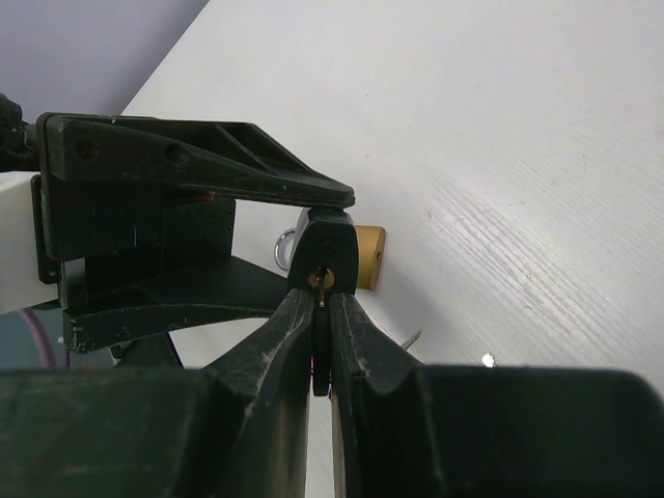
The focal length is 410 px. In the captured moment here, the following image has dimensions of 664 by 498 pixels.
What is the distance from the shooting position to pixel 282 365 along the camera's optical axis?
0.253ft

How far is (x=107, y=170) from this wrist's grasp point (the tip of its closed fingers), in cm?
9.5

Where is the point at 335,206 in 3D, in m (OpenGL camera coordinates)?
(0.003, 0.018, -0.187)

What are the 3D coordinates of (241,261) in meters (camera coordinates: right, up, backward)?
(-0.052, -0.010, -0.242)

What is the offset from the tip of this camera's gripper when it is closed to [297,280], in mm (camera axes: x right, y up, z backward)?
(-12, 3, -30)

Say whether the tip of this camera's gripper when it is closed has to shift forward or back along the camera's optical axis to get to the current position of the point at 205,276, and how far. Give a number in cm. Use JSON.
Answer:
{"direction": "forward", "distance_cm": 7.0}

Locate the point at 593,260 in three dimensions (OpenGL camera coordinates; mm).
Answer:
(185, -10, -282)

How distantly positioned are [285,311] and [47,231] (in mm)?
114

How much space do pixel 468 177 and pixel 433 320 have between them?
122 millimetres

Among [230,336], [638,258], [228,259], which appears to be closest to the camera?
[228,259]

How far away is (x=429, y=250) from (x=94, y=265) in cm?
24.7

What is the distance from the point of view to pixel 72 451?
0.029 m

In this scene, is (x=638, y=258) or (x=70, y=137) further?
(x=638, y=258)

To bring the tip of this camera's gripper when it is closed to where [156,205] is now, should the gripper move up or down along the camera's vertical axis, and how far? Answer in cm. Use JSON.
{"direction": "up", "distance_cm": 3.8}

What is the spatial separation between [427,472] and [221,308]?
179mm

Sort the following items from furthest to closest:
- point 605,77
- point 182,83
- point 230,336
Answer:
point 182,83
point 230,336
point 605,77

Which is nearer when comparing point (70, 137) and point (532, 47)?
point (70, 137)

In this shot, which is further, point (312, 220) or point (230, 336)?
point (230, 336)

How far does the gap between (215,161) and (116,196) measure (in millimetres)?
47

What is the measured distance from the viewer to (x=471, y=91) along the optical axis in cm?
35.8

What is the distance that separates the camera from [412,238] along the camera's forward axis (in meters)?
0.352

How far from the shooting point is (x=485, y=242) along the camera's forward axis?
321mm

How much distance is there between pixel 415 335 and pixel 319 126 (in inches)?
9.47

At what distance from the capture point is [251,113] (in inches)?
19.36

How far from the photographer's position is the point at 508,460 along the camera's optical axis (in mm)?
29

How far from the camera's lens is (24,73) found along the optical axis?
57.6cm

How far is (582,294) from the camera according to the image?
0.280m
